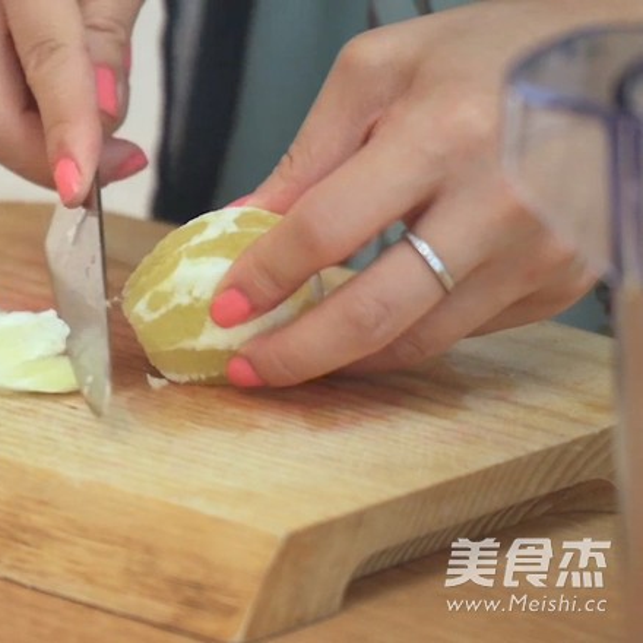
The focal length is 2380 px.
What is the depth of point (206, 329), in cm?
69.3
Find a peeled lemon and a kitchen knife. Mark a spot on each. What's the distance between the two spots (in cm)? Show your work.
Peeled lemon: at (192, 293), depth ~ 69.8 cm
Kitchen knife: at (84, 293), depth ~ 70.4 cm
Gap across the image ~ 3.2 cm
Depth gap = 70.4 - 69.8 = 0.6 cm
Total distance = sqrt(gap across the image**2 + depth gap**2) = sqrt(3.2**2 + 0.6**2) = 3.3 cm
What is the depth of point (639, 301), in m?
0.496
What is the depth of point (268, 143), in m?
0.905
